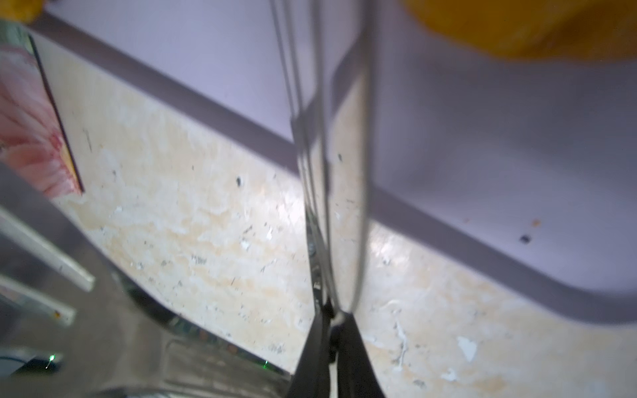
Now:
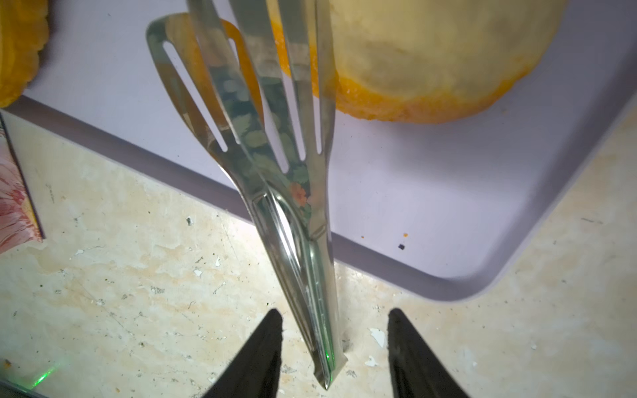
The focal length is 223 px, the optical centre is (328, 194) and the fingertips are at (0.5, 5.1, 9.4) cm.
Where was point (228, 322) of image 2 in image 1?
[275, 304]
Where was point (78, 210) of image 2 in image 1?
[117, 162]
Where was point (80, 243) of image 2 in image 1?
[119, 199]
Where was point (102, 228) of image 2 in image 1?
[141, 184]
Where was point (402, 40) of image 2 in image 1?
out of view
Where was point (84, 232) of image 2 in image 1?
[123, 187]
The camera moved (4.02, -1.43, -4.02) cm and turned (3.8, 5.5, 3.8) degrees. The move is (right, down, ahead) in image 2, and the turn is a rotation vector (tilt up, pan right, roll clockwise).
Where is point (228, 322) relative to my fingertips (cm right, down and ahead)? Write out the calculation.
In image 1: (275, 304)
Lens distortion: small
Without the rotation = (275, 304) rotated by (-3.8, -5.5, -3.8) degrees = (258, 331)
Parallax in x = 258 − 228 = 30 px
Pixels from centre = 258 − 328 = -70 px
Depth = (focal length × move right − pixels from centre × move ahead) / parallax = (223 × 4.02 − (-70) × (-4.02)) / 30 = (896.46 − 281.4) / 30 = 615.06 / 30 = 20.5 cm
Right of the camera ≈ -9.2 cm
Down from the camera ≈ 11.0 cm
From the fingertips = (right, down, depth) − fingertips = (-9.2, 11.0, 20.5) − (0.5, 5.1, 9.4) = (-9.7, 5.9, 11.1) cm
If I closed now, would that point be between the fingertips? no
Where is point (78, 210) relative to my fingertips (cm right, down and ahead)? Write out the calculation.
In image 1: (117, 162)
Lens distortion: small, but non-square pixels can throw off triangulation
Depth by eye ≈ 19.4 cm
Right of the camera = (x − centre x) × depth / focal length = (78 − 328) × 19.4 / 223 = -21.7 cm
Down from the camera = (y − centre y) × depth / focal length = (210 − 194) × 19.4 / 223 = 1.4 cm
From the fingertips = (right, down, depth) − fingertips = (-21.7, 1.4, 19.4) − (0.5, 5.1, 9.4) = (-22.2, -3.7, 10.0) cm
If I closed now, would that point be between the fingertips? no
